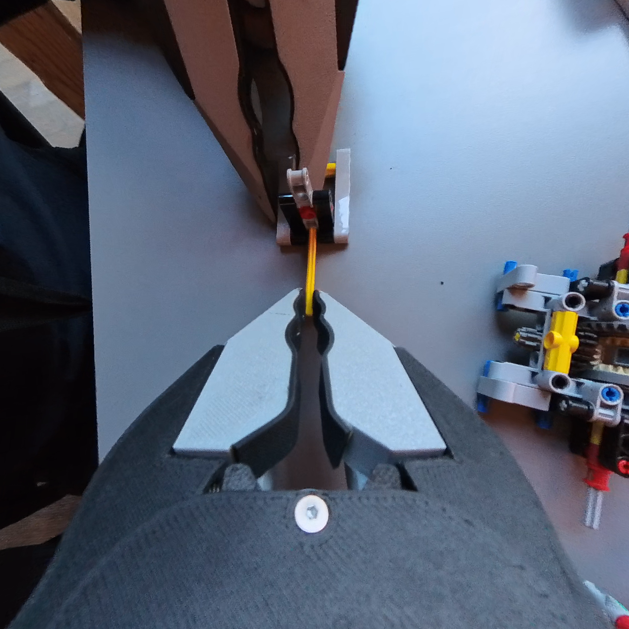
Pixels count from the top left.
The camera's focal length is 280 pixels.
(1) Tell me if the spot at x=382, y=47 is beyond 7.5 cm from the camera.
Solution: yes
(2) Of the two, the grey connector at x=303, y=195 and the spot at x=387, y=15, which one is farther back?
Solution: spot at x=387, y=15
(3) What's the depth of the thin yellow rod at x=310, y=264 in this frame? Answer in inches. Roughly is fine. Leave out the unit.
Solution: 6
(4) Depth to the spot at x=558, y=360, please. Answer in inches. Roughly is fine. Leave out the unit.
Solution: 4
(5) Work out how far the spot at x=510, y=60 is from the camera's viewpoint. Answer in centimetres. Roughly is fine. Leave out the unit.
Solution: 16
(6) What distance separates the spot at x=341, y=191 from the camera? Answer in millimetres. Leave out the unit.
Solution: 157
